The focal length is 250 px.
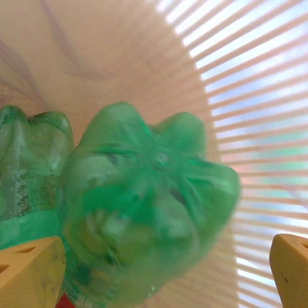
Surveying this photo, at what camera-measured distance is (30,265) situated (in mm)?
73

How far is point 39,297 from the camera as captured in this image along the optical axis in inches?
3.08

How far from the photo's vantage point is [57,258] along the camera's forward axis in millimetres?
90

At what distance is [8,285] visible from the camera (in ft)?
0.21

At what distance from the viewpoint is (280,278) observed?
0.09 m

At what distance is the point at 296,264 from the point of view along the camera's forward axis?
7.5 cm
